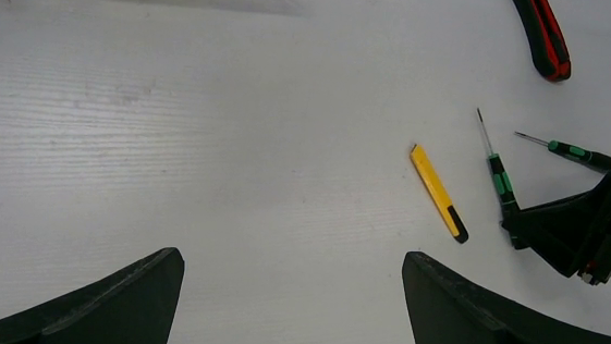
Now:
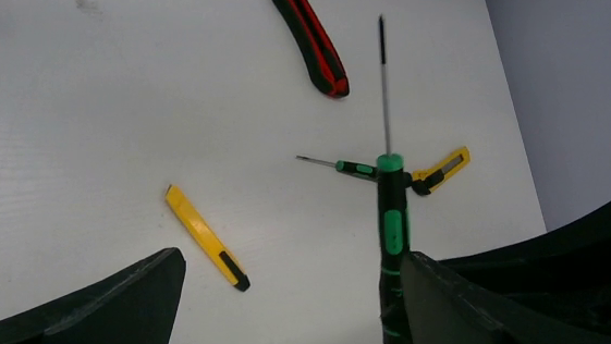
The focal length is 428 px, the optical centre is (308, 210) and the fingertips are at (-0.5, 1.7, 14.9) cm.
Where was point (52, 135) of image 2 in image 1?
[335, 96]
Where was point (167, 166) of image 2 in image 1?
[412, 128]
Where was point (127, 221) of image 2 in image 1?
[381, 170]
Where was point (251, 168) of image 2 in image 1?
[476, 138]
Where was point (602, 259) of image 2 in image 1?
out of view
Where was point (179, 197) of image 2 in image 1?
[421, 155]
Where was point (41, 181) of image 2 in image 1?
[326, 131]
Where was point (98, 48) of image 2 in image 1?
[370, 27]
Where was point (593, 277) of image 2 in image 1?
out of view
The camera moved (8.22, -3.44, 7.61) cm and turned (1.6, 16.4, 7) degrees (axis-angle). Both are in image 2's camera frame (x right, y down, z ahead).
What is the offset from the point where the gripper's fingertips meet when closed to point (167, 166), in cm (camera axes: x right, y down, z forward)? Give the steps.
In image 1: (412, 128)
Lens distortion: small
Without the rotation = (412, 128) rotated by (-1.6, -16.4, -7) degrees = (278, 138)
Shift in x = 278 - 167 = 111 px
Pixels from centre = 278 - 308 = -30 px
Depth = (focal length * move right - pixels from centre * move ahead) / shift = (428 * 8.22 - (-30) * 7.61) / 111 = (3518.16 - (-228.3)) / 111 = 3746.46 / 111 = 33.8 cm
Right of the camera = (x - centre x) * depth / focal length = (167 - 308) * 33.8 / 428 = -11.1 cm
Down from the camera = (y - centre y) * depth / focal length = (166 - 210) * 33.8 / 428 = -3.5 cm
From the fingertips = (right, down, depth) - fingertips = (-11.1, -3.5, 33.8) - (-0.5, 1.7, 14.9) = (-10.6, -5.2, 18.9) cm
Between the fingers? no
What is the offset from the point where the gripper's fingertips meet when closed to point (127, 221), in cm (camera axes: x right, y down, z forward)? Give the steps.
In image 1: (381, 170)
Lens distortion: small
Without the rotation = (381, 170) rotated by (-1.6, -16.4, -7) degrees = (253, 181)
Shift in x = 253 - 127 = 126 px
Pixels from centre = 253 - 308 = -55 px
Depth = (focal length * move right - pixels from centre * move ahead) / shift = (428 * 8.22 - (-55) * 7.61) / 126 = (3518.16 - (-418.55)) / 126 = 3936.71 / 126 = 31.2 cm
Right of the camera = (x - centre x) * depth / focal length = (127 - 308) * 31.2 / 428 = -13.2 cm
Down from the camera = (y - centre y) * depth / focal length = (221 - 210) * 31.2 / 428 = 0.8 cm
From the fingertips = (right, down, depth) - fingertips = (-13.2, 0.8, 31.2) - (-0.5, 1.7, 14.9) = (-12.7, -0.9, 16.3) cm
Between the fingers? no
